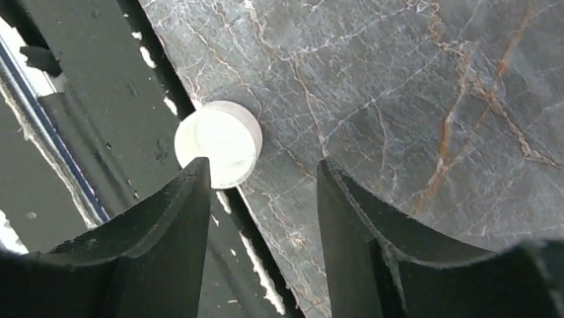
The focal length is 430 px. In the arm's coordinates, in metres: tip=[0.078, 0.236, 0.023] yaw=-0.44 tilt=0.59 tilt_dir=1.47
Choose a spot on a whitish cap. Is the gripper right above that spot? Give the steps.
Whitish cap: at (220, 140)
Where the gripper would land: (273, 147)
Offset right in the picture ~ -0.015 m
Offset up in the picture ~ 0.007 m
Picture right, in the arm's axes = (cos(yaw), sin(yaw)) = (cos(-0.44), sin(-0.44)) = (0.905, -0.426)
Picture up, in the arm's axes = (-sin(yaw), cos(yaw)) = (0.426, 0.905)
Move = offset right * picture right + offset up * picture up = -0.015 * (0.905, -0.426) + 0.007 * (0.426, 0.905) = (-0.011, 0.013) m
Goal = tip + move = (0.078, 0.236) + (-0.011, 0.013) = (0.067, 0.249) m
Length of the move = sqrt((-0.011)**2 + 0.013**2) = 0.017 m
Lined up (within 0.02 m)? 0.017 < 0.02, so yes
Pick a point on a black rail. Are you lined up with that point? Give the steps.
Black rail: at (49, 77)
Where the gripper would land: (273, 147)
Offset right in the picture ~ -0.095 m
Offset up in the picture ~ 0.023 m
Picture right, in the arm's axes = (cos(yaw), sin(yaw)) = (cos(-0.44), sin(-0.44)) = (0.905, -0.426)
Picture up, in the arm's axes = (-sin(yaw), cos(yaw)) = (0.426, 0.905)
Move = offset right * picture right + offset up * picture up = -0.095 * (0.905, -0.426) + 0.023 * (0.426, 0.905) = (-0.076, 0.061) m
Goal = tip + move = (0.078, 0.236) + (-0.076, 0.061) = (0.002, 0.297) m
Length of the move = sqrt((-0.076)**2 + 0.061**2) = 0.097 m
Lined up (within 0.02 m)? 0.097 >= 0.02, so no
